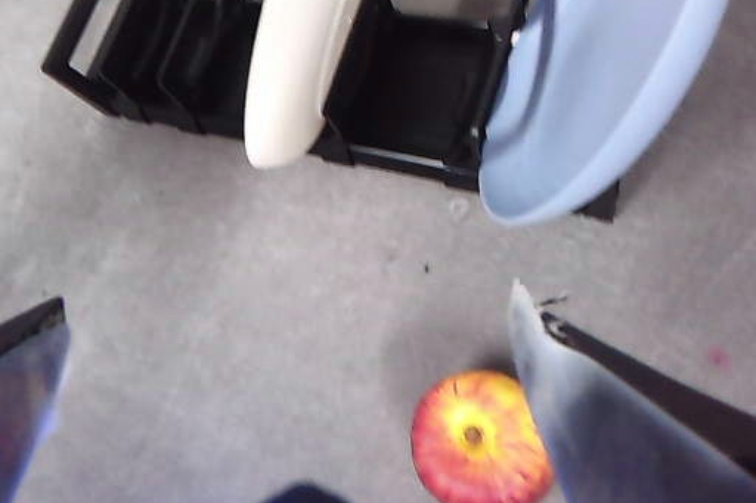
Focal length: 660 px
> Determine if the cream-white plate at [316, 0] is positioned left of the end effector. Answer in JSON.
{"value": false}
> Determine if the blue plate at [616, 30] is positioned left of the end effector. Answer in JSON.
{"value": false}
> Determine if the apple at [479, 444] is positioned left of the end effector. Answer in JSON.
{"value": false}
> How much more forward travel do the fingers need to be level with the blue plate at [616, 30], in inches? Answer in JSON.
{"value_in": 9.3}
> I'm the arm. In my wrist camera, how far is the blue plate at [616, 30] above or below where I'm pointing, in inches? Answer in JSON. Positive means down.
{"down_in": -0.9}
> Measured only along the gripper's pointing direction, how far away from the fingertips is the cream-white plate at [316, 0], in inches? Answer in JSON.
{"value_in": 7.9}
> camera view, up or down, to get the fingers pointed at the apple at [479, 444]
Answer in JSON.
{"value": "down"}
